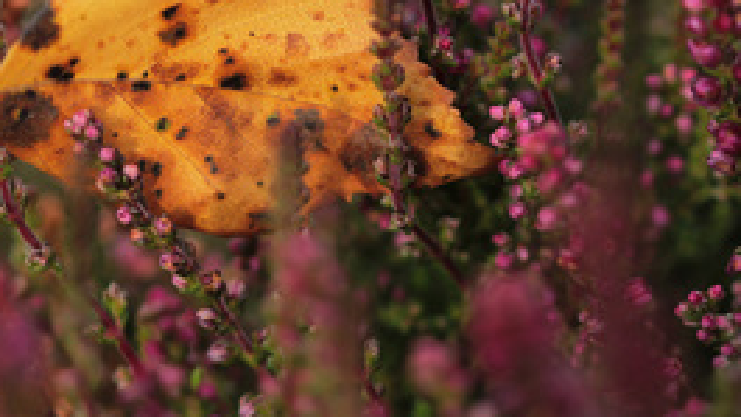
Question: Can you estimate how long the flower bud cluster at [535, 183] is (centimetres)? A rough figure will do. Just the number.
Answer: 2

